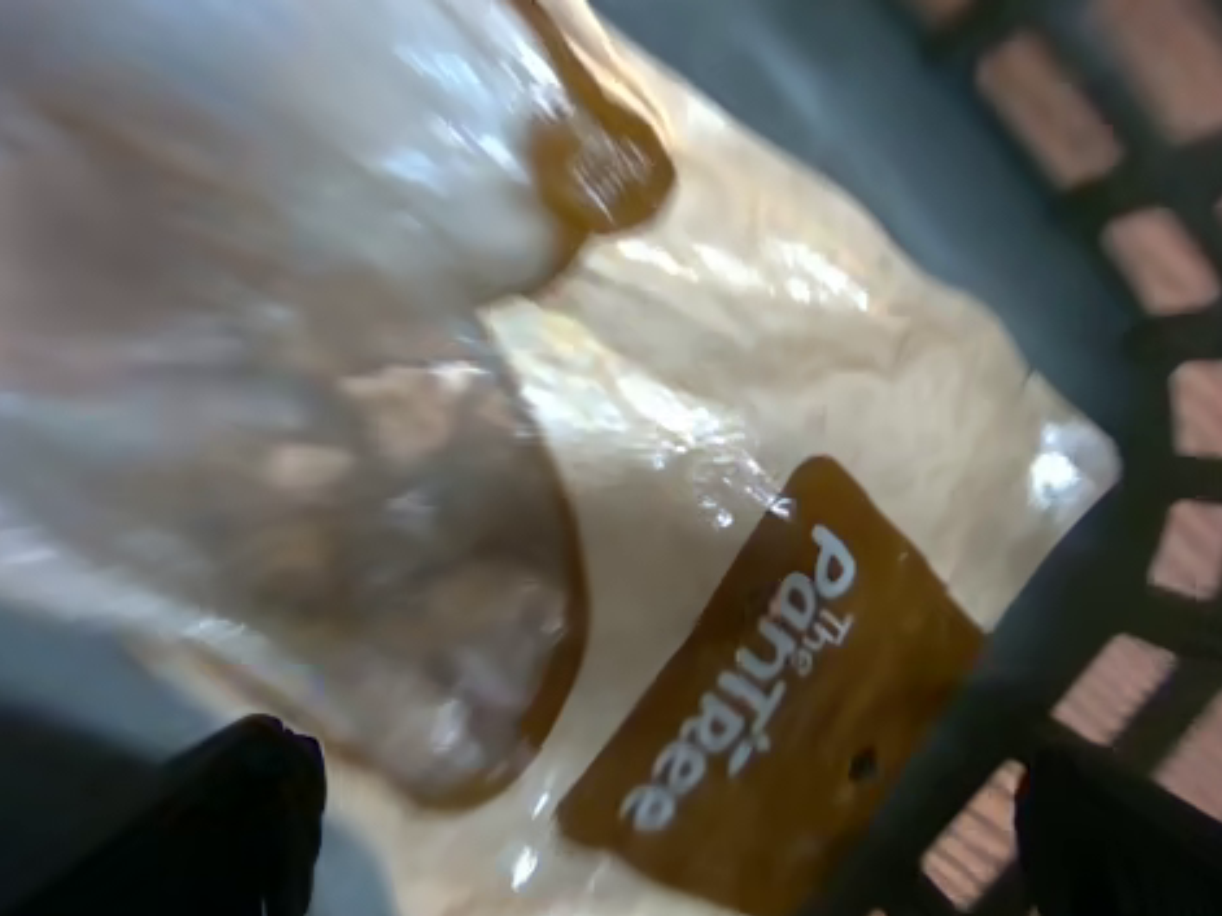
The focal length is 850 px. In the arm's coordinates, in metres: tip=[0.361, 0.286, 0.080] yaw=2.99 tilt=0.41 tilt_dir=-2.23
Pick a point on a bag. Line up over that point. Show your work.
Bag: pixel (867, 445)
Going straight down, the gripper lands at: (614, 689)
Offset right in the picture ≈ 0.042 m
Offset up in the picture ≈ 0.034 m
Picture right, in the arm's axes = (cos(yaw), sin(yaw)) = (cos(2.99), sin(2.99)) = (-0.989, 0.151)
Picture up, in the arm's axes = (-sin(yaw), cos(yaw)) = (-0.151, -0.989)
Move = offset right × picture right + offset up × picture up = 0.042 × (-0.989, 0.151) + 0.034 × (-0.151, -0.989) = (-0.047, -0.027) m
New position = tip + move = (0.361, 0.286) + (-0.047, -0.027) = (0.314, 0.259) m
Distance to move = √((-0.047)² + (-0.027)²) = 0.054 m
Lined up before the move (within 0.02 m)? 0.054 ≥ 0.02, so no
